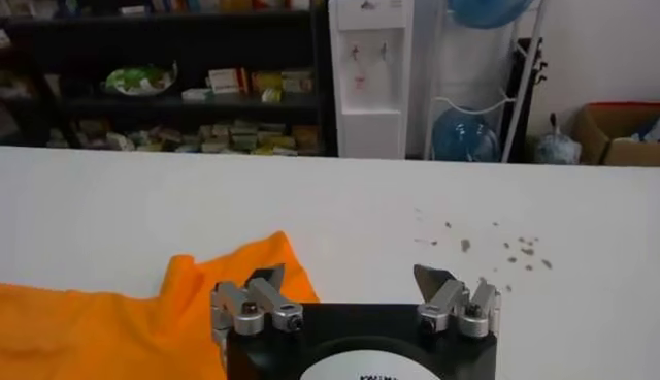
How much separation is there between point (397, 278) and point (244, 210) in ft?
0.635

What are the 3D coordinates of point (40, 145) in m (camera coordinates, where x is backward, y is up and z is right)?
(-2.069, 0.297, -1.792)

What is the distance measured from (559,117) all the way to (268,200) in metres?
1.700

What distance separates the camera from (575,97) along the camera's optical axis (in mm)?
1545

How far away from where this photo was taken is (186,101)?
1619mm

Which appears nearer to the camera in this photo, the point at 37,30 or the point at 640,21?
the point at 640,21

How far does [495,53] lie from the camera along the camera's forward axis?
1490mm

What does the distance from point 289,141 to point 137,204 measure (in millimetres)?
1374

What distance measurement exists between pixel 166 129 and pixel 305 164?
1794 mm

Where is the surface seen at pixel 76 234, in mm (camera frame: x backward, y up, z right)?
(-384, -46, -292)

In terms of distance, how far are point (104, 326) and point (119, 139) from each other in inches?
74.48

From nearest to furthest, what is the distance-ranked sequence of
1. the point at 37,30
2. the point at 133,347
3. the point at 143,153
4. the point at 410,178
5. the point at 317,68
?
the point at 133,347
the point at 410,178
the point at 143,153
the point at 317,68
the point at 37,30

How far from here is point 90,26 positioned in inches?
66.82

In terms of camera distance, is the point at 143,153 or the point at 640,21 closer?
the point at 143,153

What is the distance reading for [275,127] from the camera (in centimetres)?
179.2

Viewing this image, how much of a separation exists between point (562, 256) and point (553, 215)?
0.058 m

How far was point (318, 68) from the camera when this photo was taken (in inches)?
51.49

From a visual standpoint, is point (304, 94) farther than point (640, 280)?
Yes

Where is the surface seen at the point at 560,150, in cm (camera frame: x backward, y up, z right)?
(-142.0, 18.2, 94.9)

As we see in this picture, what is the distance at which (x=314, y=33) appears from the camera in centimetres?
130.2

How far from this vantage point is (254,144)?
1.802 meters

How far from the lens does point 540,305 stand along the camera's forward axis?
27.3 centimetres

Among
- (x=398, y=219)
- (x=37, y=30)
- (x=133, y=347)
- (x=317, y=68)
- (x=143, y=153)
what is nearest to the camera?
(x=133, y=347)
